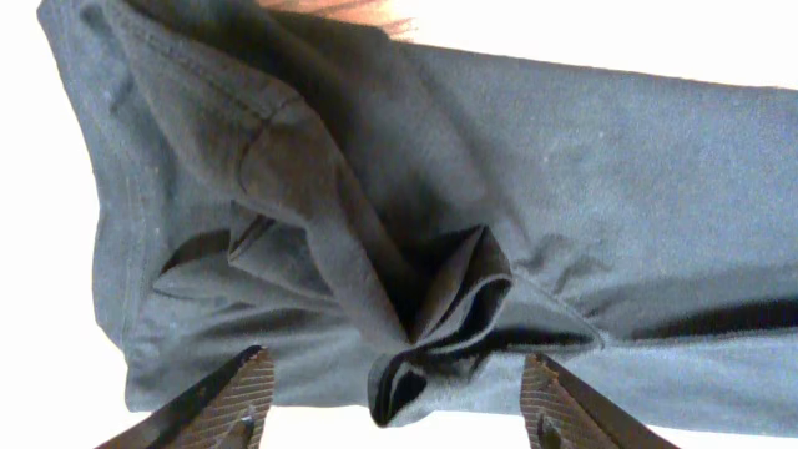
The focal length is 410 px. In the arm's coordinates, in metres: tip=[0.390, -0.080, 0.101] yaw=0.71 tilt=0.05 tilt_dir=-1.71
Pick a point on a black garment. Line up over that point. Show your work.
Black garment: at (412, 212)
Where the gripper would land: (406, 200)
Gap right in the image ≈ 0.003 m
Gap up in the image ≈ -0.006 m
Image right, in the arm's axes = (cos(yaw), sin(yaw)) = (cos(0.71), sin(0.71)) = (0.758, 0.652)
Image up, in the arm's axes = (-sin(yaw), cos(yaw)) = (-0.652, 0.758)
Move = gap right * image right + gap up * image up = 0.003 * (0.758, 0.652) + (-0.006) * (-0.652, 0.758) = (0.006, -0.003) m
Goal = tip + move = (0.390, -0.080) + (0.006, -0.003) = (0.396, -0.083) m
Distance to move = sqrt(0.006^2 + (-0.003)^2) = 0.007 m
Lined up before the move (within 0.02 m)? 0.007 < 0.02, so yes
